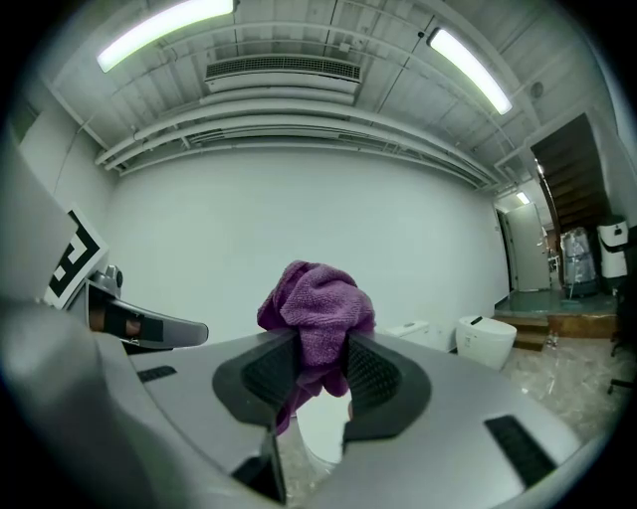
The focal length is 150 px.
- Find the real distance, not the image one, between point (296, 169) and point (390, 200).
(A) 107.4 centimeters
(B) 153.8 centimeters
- A
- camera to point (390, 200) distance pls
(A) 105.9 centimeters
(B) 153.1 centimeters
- B
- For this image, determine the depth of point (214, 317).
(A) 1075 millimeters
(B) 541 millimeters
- A
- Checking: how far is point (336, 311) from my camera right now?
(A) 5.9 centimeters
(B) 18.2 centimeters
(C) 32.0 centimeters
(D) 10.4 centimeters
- D
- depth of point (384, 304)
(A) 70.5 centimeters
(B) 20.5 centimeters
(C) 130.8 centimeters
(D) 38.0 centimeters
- C
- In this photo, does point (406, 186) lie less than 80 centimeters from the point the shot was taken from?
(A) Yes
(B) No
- B
